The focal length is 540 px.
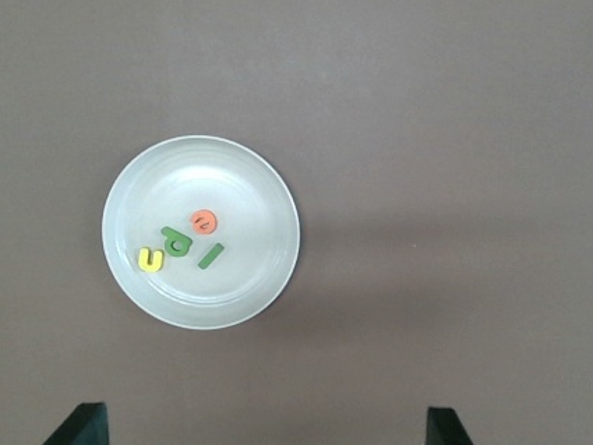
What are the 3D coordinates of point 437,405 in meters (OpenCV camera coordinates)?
(0.155, 0.202, 0.591)

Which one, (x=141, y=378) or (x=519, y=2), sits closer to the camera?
(x=519, y=2)

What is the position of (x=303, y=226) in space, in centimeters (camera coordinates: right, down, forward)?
(0.8, 0.4, 56.6)

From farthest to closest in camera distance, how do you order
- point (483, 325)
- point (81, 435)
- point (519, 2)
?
point (483, 325)
point (519, 2)
point (81, 435)

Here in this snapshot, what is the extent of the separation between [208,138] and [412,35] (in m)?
0.23

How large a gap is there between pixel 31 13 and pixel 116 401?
0.42 m

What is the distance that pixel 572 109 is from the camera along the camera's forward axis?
0.54 metres

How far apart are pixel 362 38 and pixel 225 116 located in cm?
15.8

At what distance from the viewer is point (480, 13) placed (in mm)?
530

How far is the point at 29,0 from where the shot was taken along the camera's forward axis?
0.54 m

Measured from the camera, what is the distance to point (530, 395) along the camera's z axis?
58.6 cm

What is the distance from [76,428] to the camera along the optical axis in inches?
5.24

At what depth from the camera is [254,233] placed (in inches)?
22.24

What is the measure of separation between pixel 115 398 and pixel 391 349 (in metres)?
0.31

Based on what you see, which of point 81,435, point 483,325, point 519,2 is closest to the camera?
point 81,435

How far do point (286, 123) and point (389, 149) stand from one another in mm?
109

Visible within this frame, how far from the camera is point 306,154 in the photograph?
555 millimetres

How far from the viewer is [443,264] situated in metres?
0.57

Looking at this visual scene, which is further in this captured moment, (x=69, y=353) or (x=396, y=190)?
(x=69, y=353)

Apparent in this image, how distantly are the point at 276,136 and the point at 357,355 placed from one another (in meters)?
0.25

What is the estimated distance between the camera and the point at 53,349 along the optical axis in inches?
23.37

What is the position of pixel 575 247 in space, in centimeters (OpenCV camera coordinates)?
(29.5, 2.7, 56.2)

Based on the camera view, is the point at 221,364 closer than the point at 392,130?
No
